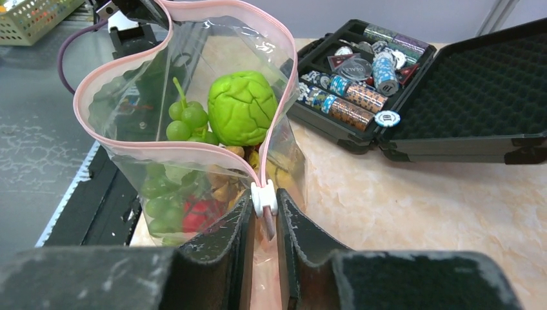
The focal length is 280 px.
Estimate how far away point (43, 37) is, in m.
0.712
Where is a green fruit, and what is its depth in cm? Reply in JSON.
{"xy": [242, 103], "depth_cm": 21.1}
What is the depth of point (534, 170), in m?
0.467
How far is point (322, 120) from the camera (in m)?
0.476
